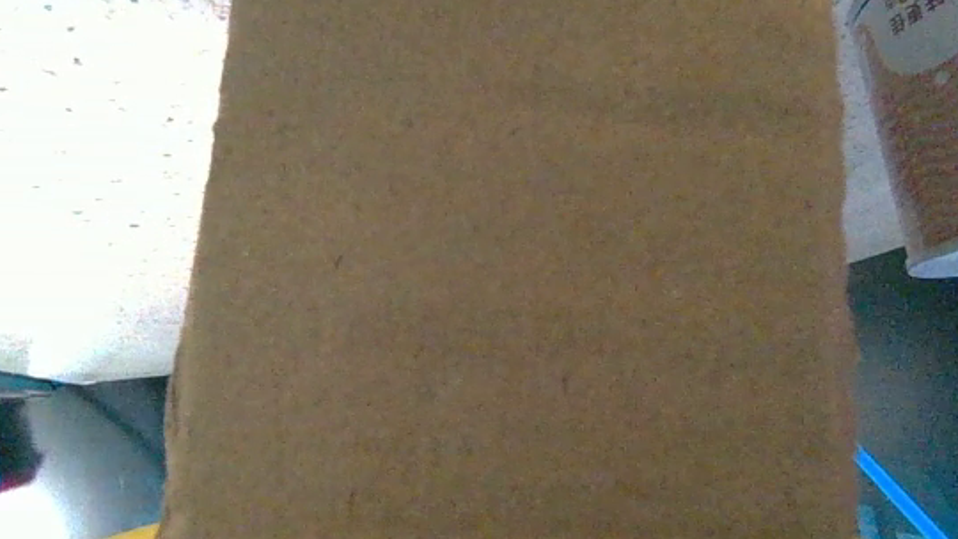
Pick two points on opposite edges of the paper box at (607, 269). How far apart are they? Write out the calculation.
True span ≈ 4.9 cm
Endpoints: (194, 269), (845, 269)
Span in pixels = 845 - 194 = 651 px
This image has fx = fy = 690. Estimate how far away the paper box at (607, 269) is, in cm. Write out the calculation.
Depth = focal length * true span / span in pixels = 690 * 4.9 / 651 = 5.2 cm
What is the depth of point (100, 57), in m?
0.139
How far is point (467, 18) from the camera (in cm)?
5.5
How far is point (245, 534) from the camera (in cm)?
5.0
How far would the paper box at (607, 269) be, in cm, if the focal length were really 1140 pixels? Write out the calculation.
Depth = focal length * true span / span in pixels = 1140 * 4.9 / 651 = 8.6 cm
